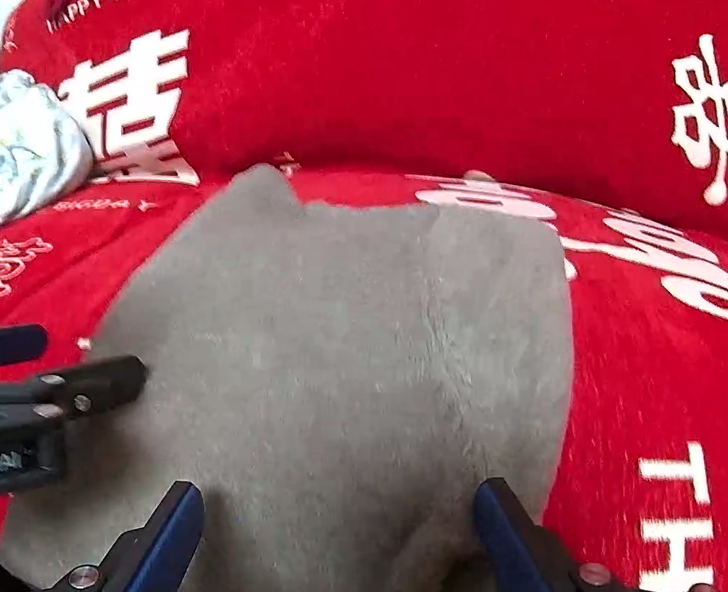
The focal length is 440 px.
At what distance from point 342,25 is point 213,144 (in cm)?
25.0

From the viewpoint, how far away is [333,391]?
0.14 m

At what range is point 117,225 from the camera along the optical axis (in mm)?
497

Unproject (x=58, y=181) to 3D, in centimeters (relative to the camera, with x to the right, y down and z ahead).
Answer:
(-50.0, -21.9, 58.5)

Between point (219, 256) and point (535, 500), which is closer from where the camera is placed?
point (535, 500)

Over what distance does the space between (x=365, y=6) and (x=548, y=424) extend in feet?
1.68

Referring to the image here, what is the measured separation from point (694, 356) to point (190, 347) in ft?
0.90

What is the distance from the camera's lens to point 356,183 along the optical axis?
1.612 feet

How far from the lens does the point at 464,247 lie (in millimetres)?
198

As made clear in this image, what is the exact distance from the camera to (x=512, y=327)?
0.16 metres

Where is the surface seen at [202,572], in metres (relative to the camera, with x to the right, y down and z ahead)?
(-0.047, 0.079, 0.102)

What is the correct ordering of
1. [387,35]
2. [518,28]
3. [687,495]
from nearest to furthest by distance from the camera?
[687,495] → [518,28] → [387,35]

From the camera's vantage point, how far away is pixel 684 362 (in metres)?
0.20

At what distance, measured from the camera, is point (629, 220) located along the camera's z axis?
1.397ft

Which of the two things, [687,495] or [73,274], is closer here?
[687,495]

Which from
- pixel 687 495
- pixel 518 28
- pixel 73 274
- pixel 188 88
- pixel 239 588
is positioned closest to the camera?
pixel 239 588

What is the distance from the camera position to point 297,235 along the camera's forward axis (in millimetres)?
223

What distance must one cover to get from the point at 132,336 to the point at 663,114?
0.52 metres

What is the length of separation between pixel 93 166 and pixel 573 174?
0.77m

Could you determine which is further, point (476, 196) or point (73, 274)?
point (476, 196)

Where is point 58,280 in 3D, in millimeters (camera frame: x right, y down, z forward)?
(-296, -29, 351)

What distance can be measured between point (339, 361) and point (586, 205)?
0.42 meters

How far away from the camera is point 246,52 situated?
0.52m
